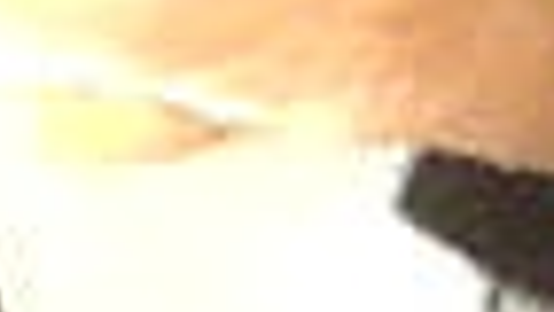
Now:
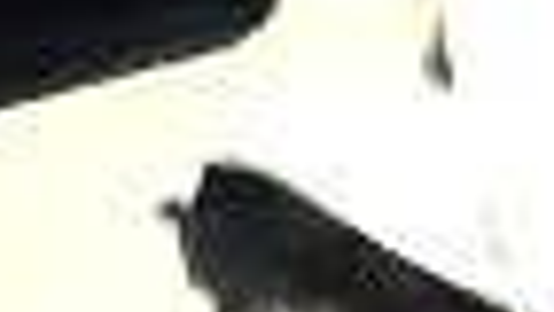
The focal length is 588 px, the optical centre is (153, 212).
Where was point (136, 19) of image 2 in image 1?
moved
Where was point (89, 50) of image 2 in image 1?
moved
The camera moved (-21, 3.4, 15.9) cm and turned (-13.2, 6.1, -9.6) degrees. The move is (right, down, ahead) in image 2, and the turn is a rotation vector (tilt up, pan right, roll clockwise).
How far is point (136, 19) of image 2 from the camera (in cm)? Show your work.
Same point in image 1: it moved, so can't triangulate
Depth ≈ 7.2 cm
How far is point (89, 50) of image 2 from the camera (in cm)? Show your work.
Same point in image 1: it moved, so can't triangulate
Depth ≈ 6.5 cm
